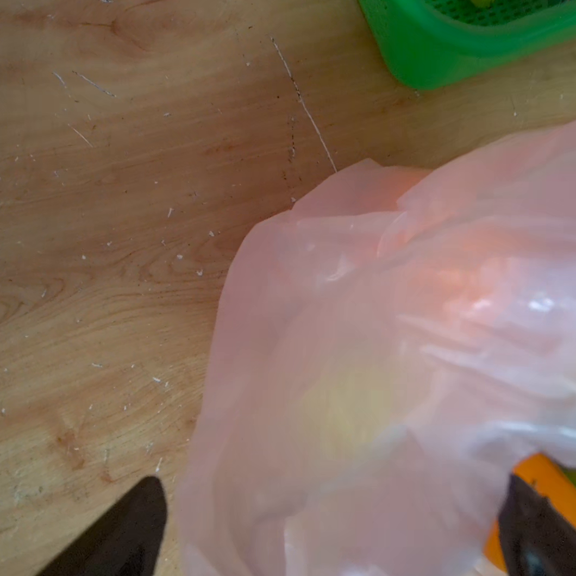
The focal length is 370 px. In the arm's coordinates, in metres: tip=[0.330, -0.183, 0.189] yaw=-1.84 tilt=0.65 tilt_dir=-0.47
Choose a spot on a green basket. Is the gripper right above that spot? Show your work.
Green basket: at (441, 39)
Spot straight below the gripper: (289, 405)
Gap right in the picture ≈ 0.079 m
Gap up in the picture ≈ 0.198 m
Picture right, in the arm's axes = (cos(yaw), sin(yaw)) = (cos(-1.84), sin(-1.84)) = (-0.266, -0.964)
Picture up, in the arm's axes = (-sin(yaw), cos(yaw)) = (0.964, -0.266)
Move = gap right * picture right + gap up * picture up = 0.079 * (-0.266, -0.964) + 0.198 * (0.964, -0.266) = (0.170, -0.129) m
Target = tip + move = (0.330, -0.183) + (0.170, -0.129) = (0.500, -0.312) m
Length of the move = sqrt(0.170^2 + (-0.129)^2) = 0.213 m
Lined up (within 0.02 m)? 0.213 >= 0.02, so no
